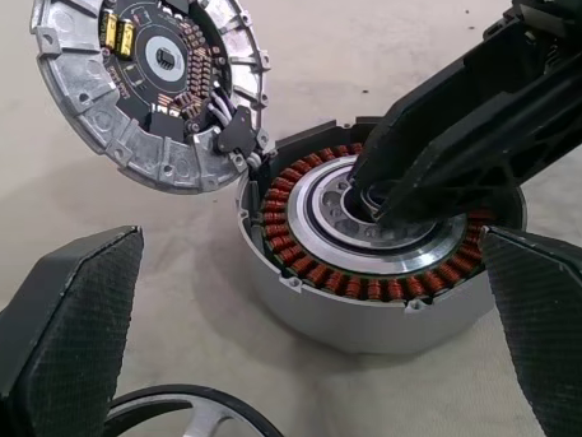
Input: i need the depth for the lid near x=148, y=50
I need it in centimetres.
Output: 15.9 cm
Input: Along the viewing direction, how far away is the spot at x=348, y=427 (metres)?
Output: 0.146 m
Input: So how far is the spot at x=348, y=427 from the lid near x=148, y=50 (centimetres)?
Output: 13.0 cm
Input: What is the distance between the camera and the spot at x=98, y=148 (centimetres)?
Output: 13.4 cm
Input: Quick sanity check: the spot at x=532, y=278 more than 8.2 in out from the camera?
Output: no
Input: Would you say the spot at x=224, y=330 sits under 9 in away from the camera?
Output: yes
